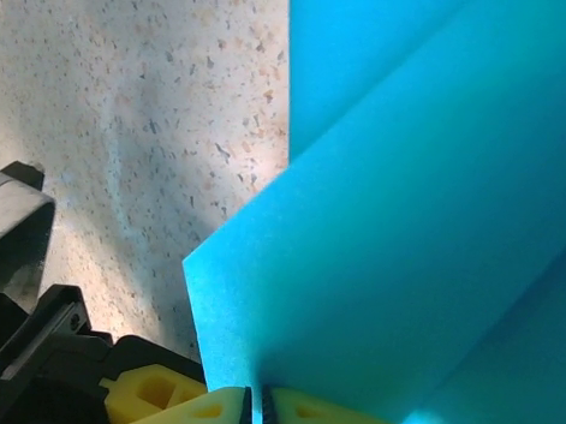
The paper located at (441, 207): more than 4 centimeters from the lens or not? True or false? true
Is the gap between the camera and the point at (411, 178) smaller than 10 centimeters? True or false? true
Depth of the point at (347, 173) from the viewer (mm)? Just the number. 70
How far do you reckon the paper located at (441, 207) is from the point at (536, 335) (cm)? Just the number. 2
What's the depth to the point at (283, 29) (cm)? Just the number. 10
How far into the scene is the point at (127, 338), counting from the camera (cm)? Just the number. 14
